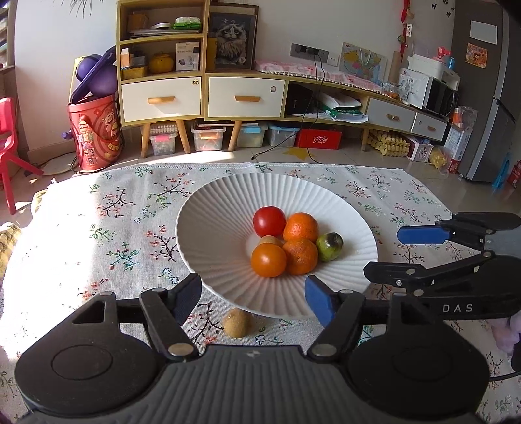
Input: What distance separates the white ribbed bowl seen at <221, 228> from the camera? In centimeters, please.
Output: 26.2 cm, roughly.
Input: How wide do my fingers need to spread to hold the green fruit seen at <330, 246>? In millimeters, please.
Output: The green fruit seen at <330, 246>: about 26 mm.
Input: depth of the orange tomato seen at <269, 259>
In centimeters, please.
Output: Maybe 21.3 cm.
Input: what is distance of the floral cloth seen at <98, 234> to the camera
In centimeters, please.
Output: 25.4 cm or so.
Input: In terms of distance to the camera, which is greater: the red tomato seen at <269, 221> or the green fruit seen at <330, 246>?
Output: That would be the red tomato.
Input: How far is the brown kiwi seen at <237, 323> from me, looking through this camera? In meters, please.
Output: Roughly 0.181 m from the viewpoint.
